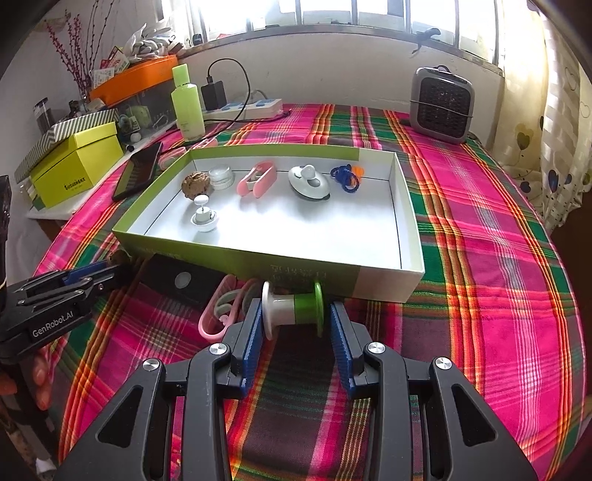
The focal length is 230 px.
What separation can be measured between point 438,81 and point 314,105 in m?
0.290

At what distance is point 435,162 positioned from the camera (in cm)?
25.7

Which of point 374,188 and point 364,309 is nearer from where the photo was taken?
point 364,309

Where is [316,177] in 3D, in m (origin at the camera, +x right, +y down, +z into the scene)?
(0.020, -0.065, 0.201)

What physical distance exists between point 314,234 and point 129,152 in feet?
1.793

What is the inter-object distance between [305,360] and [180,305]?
9.6 centimetres

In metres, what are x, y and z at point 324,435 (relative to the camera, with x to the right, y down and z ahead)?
(0.016, 0.099, 0.089)

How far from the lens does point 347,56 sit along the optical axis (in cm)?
40.6

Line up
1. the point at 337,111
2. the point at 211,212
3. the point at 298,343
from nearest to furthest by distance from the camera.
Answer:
the point at 298,343
the point at 211,212
the point at 337,111

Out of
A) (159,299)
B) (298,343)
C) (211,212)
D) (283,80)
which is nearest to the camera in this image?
(298,343)

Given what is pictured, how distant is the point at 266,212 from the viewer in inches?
7.97

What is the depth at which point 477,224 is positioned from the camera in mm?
177

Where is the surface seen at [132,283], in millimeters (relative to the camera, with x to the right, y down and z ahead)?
(-143, 31, 163)

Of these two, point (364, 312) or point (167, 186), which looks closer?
point (364, 312)

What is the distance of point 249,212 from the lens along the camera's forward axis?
205 millimetres

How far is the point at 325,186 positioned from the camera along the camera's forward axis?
20.2cm

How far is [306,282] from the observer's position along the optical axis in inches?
5.36

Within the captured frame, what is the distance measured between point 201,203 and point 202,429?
16.4cm

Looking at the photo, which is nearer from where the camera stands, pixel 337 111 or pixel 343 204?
pixel 343 204

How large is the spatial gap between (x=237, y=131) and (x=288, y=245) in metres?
0.295

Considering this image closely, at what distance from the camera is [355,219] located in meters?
0.189

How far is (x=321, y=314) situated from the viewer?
0.109 metres

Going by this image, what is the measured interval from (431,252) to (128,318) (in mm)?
250
